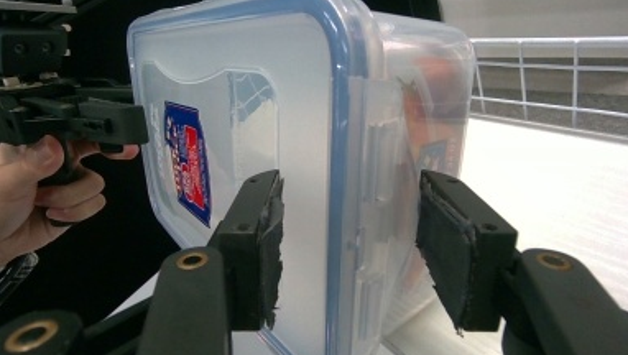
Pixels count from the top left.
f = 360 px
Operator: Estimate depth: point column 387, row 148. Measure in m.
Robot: Around 0.089m.
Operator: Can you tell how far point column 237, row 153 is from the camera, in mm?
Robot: Around 161mm.
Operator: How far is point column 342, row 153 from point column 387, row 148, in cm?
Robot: Around 1.3cm.
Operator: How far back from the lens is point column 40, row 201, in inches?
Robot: Around 10.9in.
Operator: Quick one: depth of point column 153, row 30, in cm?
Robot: Around 20.7cm.
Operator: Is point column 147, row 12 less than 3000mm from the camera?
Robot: Yes.
